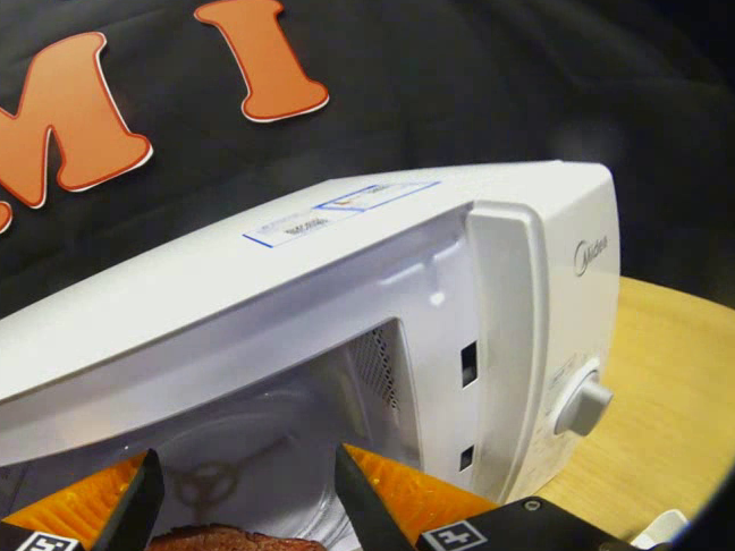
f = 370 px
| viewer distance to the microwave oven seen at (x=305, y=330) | 121 mm |
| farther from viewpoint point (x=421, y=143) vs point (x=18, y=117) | point (x=421, y=143) |
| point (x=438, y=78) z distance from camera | 714 mm |
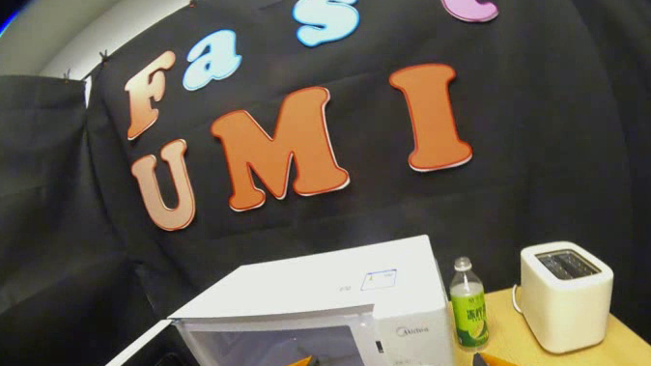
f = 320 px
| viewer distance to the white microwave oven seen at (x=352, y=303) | 353 mm |
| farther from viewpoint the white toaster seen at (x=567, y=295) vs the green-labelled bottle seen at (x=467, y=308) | the green-labelled bottle |
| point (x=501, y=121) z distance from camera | 701 mm |
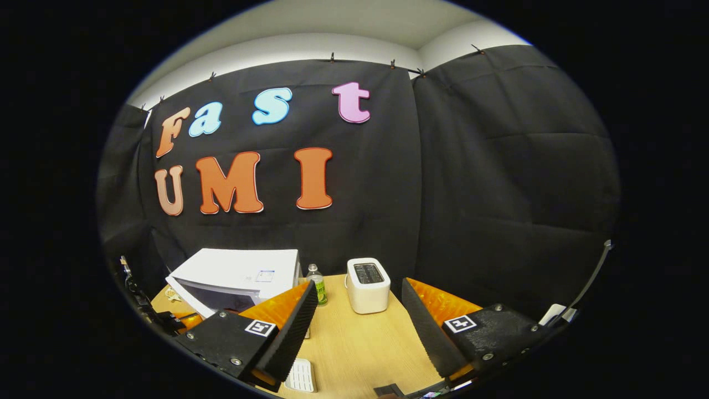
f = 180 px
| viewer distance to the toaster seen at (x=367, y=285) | 520 mm |
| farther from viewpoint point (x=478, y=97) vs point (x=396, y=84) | point (x=396, y=84) |
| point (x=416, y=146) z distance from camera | 894 mm |
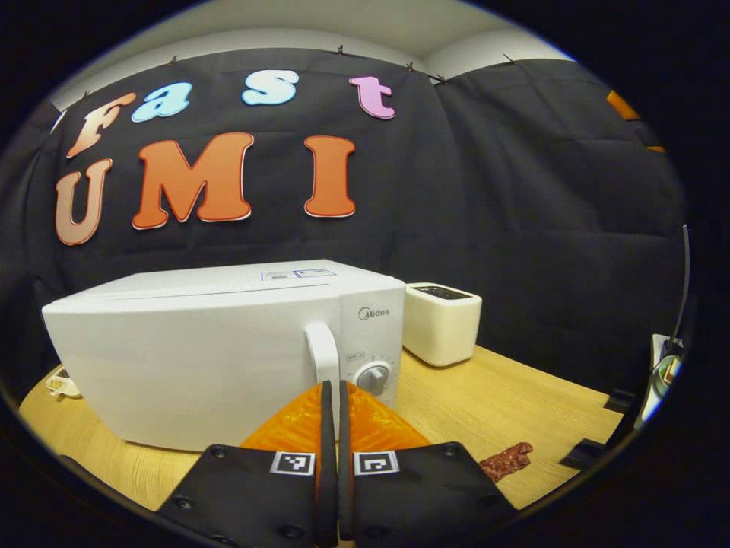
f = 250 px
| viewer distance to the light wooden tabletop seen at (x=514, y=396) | 334 mm |
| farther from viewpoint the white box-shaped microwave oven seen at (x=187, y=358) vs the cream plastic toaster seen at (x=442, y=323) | the cream plastic toaster |
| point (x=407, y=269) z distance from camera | 860 mm |
